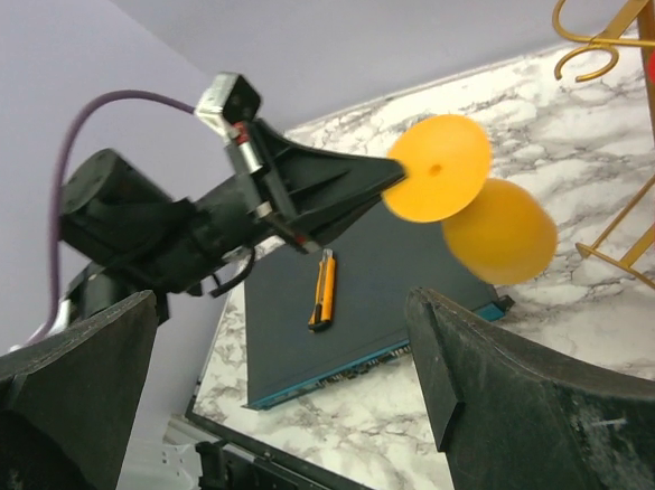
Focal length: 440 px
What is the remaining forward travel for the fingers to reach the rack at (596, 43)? 19.4 cm
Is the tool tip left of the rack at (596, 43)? Yes
